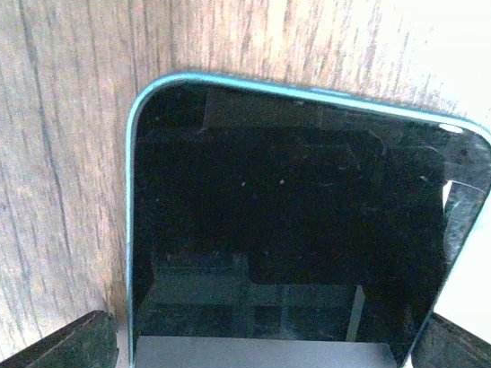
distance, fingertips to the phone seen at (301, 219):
3.7 centimeters
